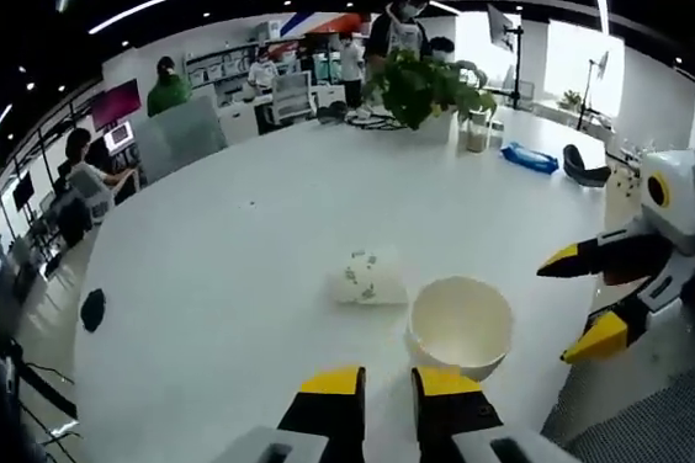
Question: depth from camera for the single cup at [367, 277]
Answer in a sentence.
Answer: It's 10.4 inches away.

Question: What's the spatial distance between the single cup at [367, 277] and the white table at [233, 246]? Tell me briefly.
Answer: Around 10.5 inches.

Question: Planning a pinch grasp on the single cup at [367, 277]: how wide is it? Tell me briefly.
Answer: Looks like 2.8 inches.

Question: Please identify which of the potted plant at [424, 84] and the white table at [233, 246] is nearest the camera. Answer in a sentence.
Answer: The white table is closer.

